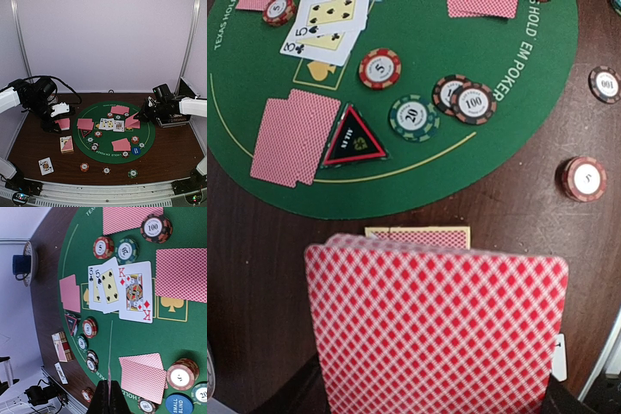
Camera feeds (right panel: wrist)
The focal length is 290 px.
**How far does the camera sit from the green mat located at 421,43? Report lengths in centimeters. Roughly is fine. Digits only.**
25

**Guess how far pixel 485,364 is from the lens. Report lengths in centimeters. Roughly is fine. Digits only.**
6

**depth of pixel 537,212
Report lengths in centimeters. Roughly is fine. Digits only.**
25

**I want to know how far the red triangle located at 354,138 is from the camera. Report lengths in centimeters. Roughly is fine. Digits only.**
25

